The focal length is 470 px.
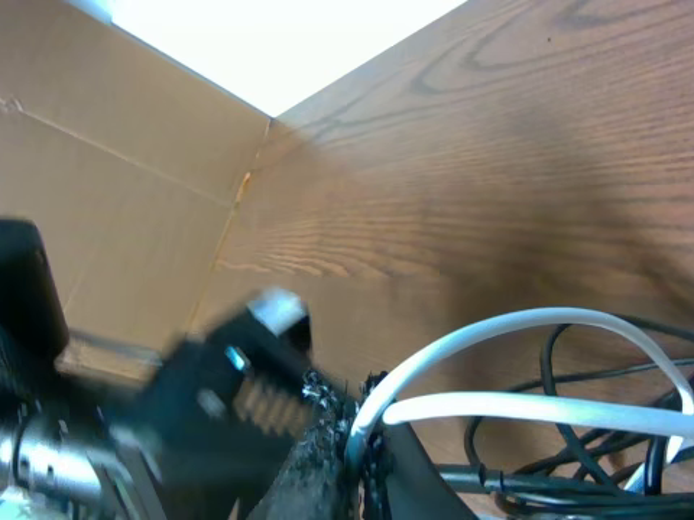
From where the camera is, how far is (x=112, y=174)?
857mm

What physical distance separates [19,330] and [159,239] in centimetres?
75.4

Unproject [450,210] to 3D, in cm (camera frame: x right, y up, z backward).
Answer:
(9.4, 4.5, -42.7)

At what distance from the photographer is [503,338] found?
329mm

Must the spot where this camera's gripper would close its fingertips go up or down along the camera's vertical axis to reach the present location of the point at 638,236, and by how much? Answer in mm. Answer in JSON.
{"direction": "up", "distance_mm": 49}

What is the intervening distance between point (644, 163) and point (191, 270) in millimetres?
813

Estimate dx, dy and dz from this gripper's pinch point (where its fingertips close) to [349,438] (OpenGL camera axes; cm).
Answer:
(0.1, 0.5, 1.8)

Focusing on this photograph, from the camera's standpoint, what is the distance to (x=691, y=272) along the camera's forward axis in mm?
250

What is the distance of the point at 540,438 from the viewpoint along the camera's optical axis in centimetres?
28.1

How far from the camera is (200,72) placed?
3.078 feet

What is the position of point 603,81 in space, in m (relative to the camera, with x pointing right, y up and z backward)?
(0.189, 0.132, -0.344)

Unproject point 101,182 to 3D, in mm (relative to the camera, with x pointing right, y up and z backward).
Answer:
(-448, 141, -848)

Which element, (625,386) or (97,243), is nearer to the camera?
(625,386)

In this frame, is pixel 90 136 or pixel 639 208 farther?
pixel 90 136

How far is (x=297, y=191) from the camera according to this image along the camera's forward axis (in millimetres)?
744

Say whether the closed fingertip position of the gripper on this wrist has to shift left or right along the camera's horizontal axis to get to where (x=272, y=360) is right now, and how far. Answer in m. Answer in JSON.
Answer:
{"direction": "left", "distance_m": 0.027}

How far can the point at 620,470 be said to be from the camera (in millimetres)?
241

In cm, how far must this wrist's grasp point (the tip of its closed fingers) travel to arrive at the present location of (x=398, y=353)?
32.2

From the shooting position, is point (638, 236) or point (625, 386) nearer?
point (625, 386)

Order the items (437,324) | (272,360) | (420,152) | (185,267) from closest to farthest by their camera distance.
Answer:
(272,360)
(437,324)
(420,152)
(185,267)

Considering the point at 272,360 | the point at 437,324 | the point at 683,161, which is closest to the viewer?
the point at 272,360

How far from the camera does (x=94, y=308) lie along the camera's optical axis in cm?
84.7

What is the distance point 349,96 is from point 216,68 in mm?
336

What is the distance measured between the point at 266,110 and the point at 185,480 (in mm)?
951

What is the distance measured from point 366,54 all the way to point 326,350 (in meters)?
0.464

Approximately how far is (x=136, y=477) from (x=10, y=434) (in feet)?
0.284

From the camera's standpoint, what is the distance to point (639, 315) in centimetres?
26.2
